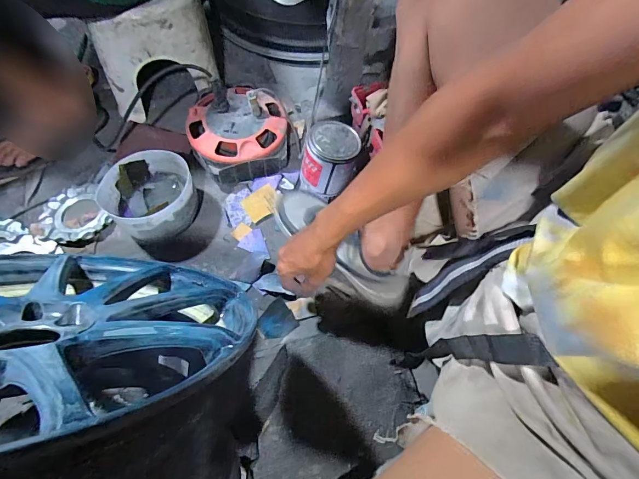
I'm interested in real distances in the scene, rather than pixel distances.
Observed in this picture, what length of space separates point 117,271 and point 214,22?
0.732 meters

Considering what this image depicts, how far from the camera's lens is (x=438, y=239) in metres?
0.549

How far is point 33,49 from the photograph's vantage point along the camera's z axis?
71.0 centimetres

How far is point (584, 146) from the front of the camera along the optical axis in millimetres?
348

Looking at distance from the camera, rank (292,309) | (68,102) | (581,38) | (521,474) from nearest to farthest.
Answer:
(581,38) < (521,474) < (292,309) < (68,102)

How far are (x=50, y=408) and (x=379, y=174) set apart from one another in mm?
315

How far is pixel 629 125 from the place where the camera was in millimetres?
236

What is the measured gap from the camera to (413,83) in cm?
40.5

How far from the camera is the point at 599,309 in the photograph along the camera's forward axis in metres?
0.198

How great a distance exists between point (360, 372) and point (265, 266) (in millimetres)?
255

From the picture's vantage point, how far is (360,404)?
0.580m

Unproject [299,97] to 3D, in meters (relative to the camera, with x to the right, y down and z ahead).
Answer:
(-0.050, -0.347, 0.882)

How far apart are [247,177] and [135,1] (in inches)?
13.83

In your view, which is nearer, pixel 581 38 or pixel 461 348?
pixel 581 38

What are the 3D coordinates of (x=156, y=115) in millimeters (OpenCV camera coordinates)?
(-380, -289, 837)

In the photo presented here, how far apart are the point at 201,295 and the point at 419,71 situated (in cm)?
35.7

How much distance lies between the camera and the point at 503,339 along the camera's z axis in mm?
293

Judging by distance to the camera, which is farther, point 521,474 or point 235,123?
point 235,123

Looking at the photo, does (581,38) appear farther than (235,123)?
No

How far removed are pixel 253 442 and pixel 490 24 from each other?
602 mm

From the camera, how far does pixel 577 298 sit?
0.705 feet

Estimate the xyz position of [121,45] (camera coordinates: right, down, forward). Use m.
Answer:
(-0.370, -0.363, 0.673)

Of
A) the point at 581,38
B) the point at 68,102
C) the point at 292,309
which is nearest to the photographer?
the point at 581,38
